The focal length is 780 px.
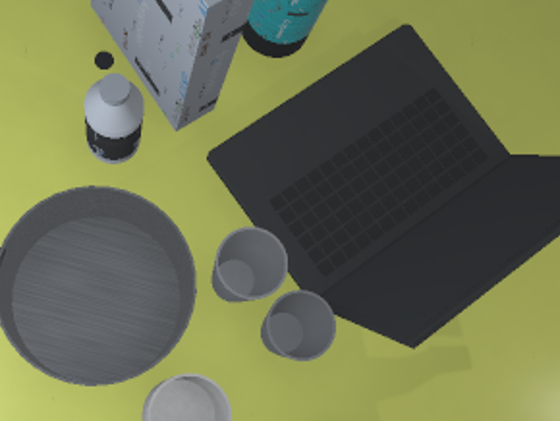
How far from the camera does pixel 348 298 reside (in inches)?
34.08

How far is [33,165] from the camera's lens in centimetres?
88.5

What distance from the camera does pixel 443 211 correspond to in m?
0.951

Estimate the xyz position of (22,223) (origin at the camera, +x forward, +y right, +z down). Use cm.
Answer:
(76.0, -25.8, 1.2)

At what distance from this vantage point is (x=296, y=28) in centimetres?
91.0

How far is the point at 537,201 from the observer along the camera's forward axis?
0.858 metres

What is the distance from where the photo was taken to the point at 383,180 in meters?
0.961

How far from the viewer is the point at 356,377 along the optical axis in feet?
2.976

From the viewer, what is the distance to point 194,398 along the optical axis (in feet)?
2.811

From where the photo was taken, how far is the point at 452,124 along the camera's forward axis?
998mm
